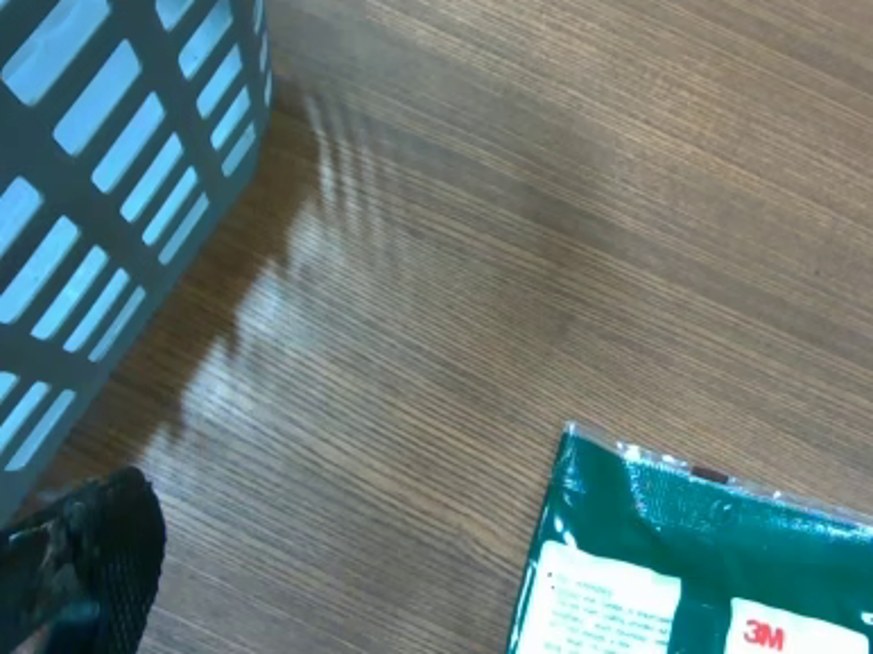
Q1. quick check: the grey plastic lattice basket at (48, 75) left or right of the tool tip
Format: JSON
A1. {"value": "left"}

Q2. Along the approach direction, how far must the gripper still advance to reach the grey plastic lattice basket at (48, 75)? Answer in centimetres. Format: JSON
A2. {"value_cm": 7.5}

